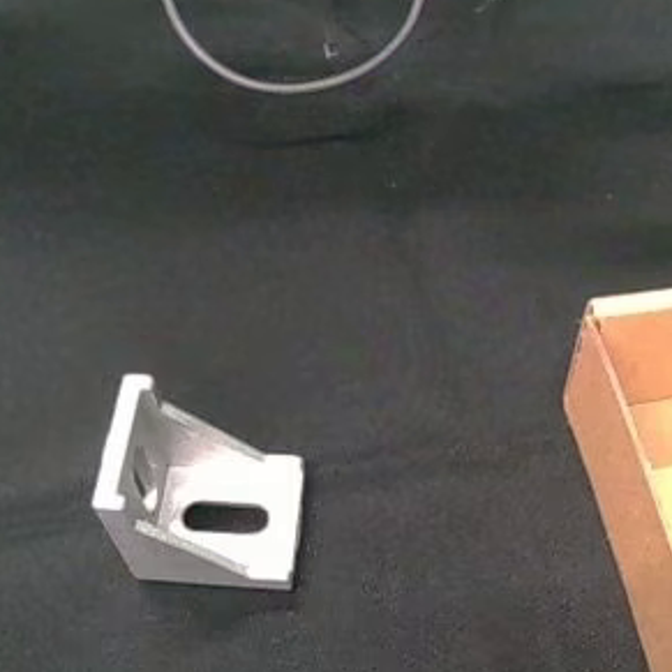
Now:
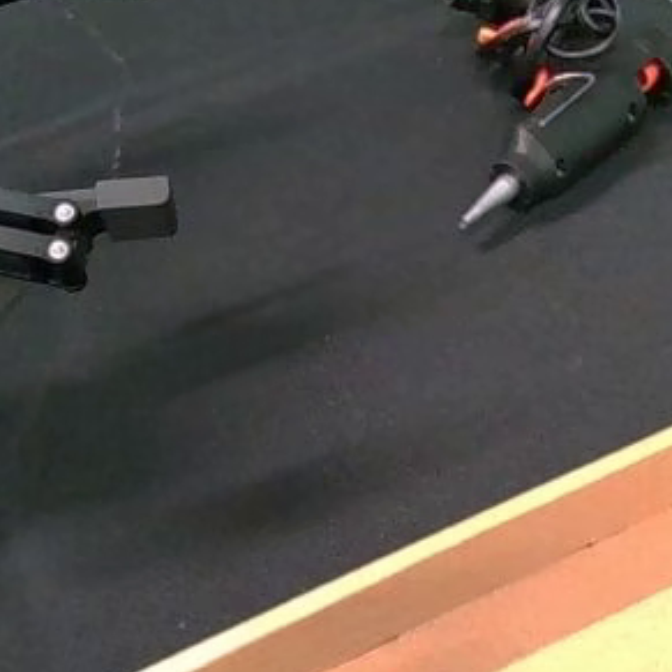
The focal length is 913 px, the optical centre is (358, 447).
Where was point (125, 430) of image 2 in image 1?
[534, 156]
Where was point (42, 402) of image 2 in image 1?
[455, 116]
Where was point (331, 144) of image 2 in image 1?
out of view
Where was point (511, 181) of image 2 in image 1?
out of view
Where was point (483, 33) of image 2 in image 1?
out of view
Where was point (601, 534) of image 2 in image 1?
out of view
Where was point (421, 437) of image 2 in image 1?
out of view
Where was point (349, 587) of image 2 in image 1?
out of view
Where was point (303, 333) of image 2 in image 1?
out of view
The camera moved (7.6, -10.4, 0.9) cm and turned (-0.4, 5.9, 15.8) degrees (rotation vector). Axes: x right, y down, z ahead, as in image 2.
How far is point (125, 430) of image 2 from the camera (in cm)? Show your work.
Match in image 1: (534, 156)
Lens distortion: small
Without the rotation = (534, 156) rotated by (0.4, -5.9, -15.8) degrees = (354, 128)
Shift in y = 128 − 430 = -302 px
Pixels from centre = 128 − 447 = -319 px
Depth = (focal length × move down − pixels from centre × move ahead) / shift = (913 × (-10.4) − (-319) × 0.9) / (-302) = (-9495.2 − (-287.1)) / (-302) = -9208.1 / (-302) = 30.5 cm
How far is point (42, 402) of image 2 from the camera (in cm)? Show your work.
Match in image 1: (455, 116)
Lens distortion: small
Without the rotation = (455, 116) rotated by (0.4, -5.9, -15.8) degrees = (267, 108)
Shift in y = 108 − 402 = -294 px
Pixels from centre = 108 − 447 = -339 px
Depth = (focal length × move down − pixels from centre × move ahead) / shift = (913 × (-10.4) − (-339) × 0.9) / (-294) = (-9495.2 − (-305.1)) / (-294) = -9190.1 / (-294) = 31.3 cm
